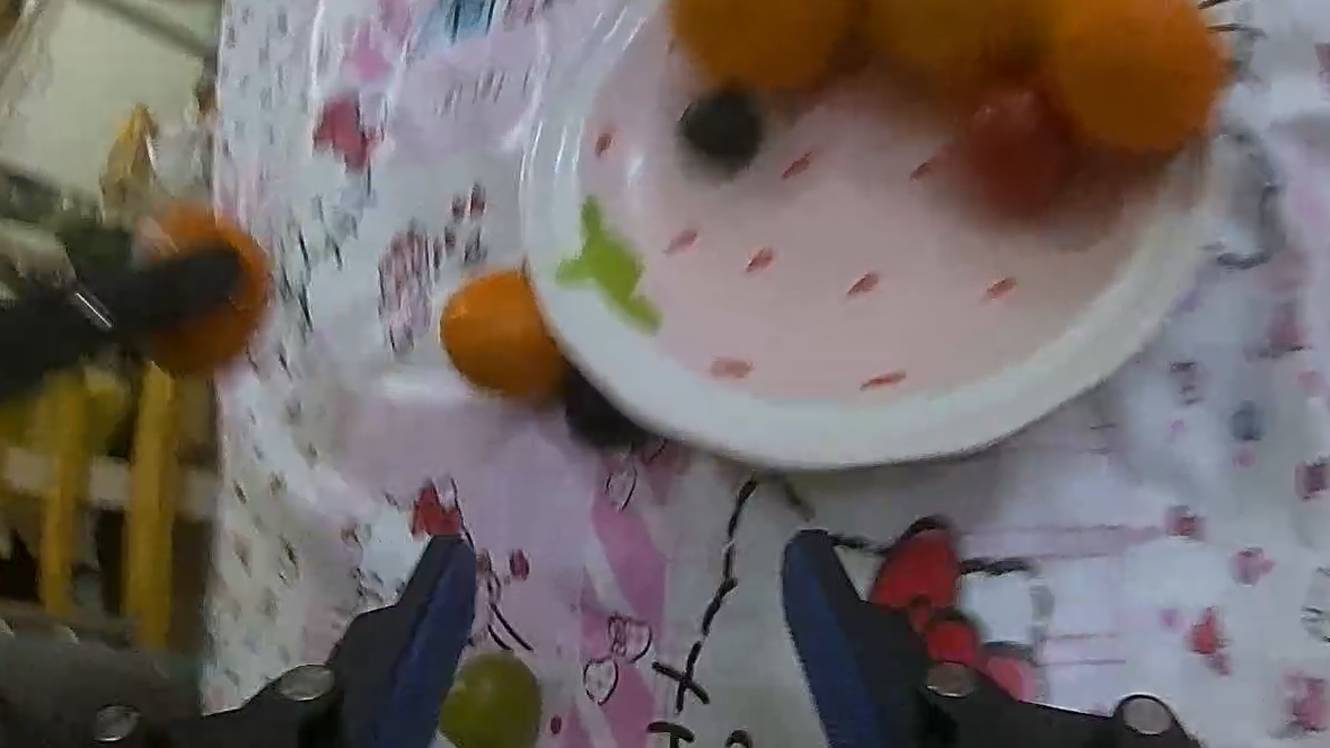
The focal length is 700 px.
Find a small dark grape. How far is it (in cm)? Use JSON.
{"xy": [722, 128], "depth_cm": 18.9}
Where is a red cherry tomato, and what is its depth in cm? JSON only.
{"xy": [1016, 142], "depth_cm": 13.4}
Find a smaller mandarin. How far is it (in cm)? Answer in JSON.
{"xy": [1136, 66], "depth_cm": 9.9}
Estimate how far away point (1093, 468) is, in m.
0.126
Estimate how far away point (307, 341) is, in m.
0.265
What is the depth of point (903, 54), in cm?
15.5
